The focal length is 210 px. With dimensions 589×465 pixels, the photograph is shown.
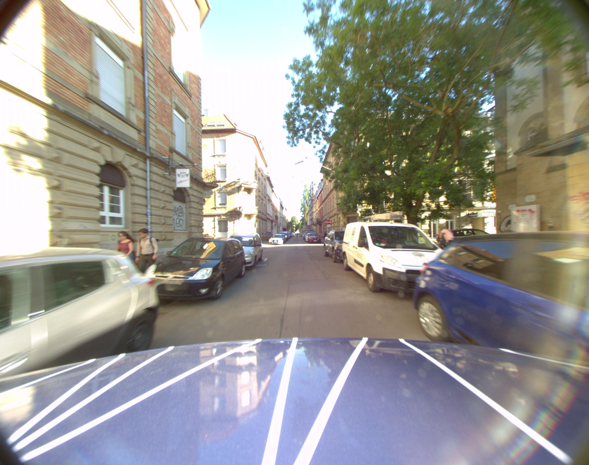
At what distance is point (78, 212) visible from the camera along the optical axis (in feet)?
18.4

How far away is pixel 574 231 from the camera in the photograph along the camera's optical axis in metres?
4.80

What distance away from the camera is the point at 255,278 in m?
7.99

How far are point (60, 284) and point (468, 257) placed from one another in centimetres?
417

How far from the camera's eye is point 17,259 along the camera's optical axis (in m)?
4.33

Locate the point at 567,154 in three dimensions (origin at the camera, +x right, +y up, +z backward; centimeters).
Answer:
(639, 189, -487)

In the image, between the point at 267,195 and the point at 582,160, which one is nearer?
the point at 582,160

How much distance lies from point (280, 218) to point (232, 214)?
48222 mm

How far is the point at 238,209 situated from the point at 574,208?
25.6 meters

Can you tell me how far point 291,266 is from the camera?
33.9 ft

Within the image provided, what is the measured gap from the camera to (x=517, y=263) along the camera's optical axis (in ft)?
6.31

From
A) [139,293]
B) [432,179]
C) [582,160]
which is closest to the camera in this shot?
[139,293]

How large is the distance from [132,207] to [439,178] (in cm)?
1161

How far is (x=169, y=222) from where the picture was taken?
935 cm

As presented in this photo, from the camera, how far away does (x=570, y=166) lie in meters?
4.81

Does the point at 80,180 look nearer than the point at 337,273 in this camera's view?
Yes

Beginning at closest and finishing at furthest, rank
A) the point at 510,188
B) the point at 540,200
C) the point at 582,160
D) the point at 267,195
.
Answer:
the point at 582,160
the point at 540,200
the point at 510,188
the point at 267,195

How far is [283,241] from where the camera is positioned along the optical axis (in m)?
27.8

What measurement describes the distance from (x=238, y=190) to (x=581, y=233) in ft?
85.6

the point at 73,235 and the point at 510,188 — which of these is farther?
the point at 510,188

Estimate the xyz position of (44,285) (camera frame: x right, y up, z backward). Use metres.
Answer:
(-2.16, -0.44, -1.78)

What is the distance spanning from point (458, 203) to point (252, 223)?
2219cm

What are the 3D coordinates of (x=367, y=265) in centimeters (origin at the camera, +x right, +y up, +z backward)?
(185, -78, -531)
